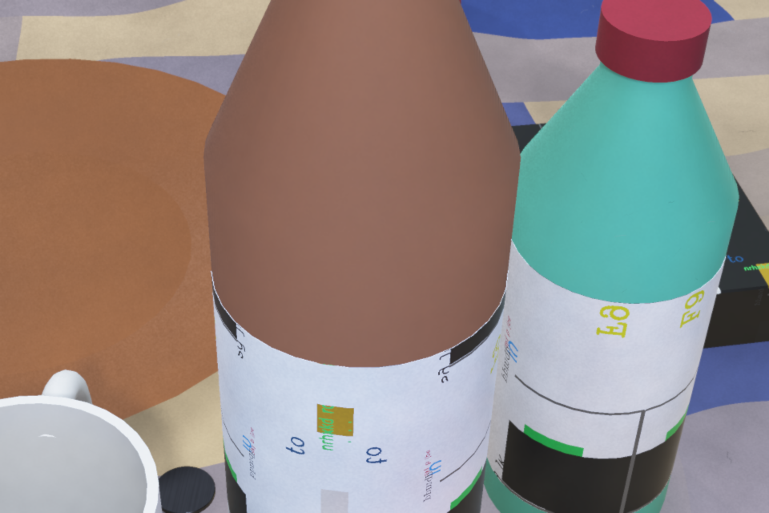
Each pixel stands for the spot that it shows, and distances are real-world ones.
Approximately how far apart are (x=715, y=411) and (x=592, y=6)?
0.305 meters

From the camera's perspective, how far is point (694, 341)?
419 mm

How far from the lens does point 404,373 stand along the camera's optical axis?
1.065ft

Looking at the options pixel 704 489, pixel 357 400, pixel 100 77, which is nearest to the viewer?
pixel 357 400

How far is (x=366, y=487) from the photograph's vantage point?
0.349 m

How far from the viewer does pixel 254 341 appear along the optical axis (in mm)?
329

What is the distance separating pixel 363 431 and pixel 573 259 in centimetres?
9.2

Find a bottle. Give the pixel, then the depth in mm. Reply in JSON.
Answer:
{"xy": [611, 274], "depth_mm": 389}

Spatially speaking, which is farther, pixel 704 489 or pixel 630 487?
pixel 704 489

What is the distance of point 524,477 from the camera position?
0.458 meters

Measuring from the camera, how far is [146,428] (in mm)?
505

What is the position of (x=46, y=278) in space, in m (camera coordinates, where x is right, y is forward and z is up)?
(-0.139, 0.561, -0.009)

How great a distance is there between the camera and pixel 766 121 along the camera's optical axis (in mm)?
672

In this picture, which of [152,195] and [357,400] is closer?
[357,400]

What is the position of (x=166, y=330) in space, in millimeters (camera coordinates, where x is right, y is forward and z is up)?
(-86, 534, -29)

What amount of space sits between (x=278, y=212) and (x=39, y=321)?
270 mm

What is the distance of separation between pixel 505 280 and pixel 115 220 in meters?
0.291

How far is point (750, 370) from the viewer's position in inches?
21.18
